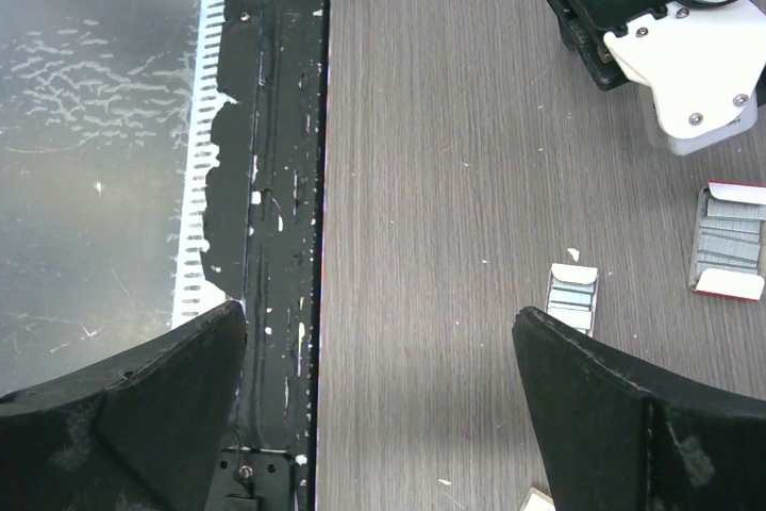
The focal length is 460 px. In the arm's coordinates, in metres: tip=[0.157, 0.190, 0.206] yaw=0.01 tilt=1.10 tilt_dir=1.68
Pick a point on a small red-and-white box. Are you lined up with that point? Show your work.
Small red-and-white box: pixel (732, 240)
Spot straight below the gripper: (434, 341)
Gap right in the image ~ 0.198 m
Gap up in the image ~ 0.061 m
Image right, in the arm's axes = (cos(yaw), sin(yaw)) = (cos(0.01), sin(0.01)) = (1.000, 0.010)
Image up, in the arm's axes = (-sin(yaw), cos(yaw)) = (-0.010, 1.000)
Move = gap right * image right + gap up * image up = 0.198 * (1.000, 0.010) + 0.061 * (-0.010, 1.000) = (0.197, 0.063) m
Goal = tip + move = (0.157, 0.190) + (0.197, 0.063) = (0.354, 0.253) m
Length of the move = sqrt(0.197**2 + 0.063**2) = 0.207 m
Lined up (within 0.02 m)? 0.207 >= 0.02, so no
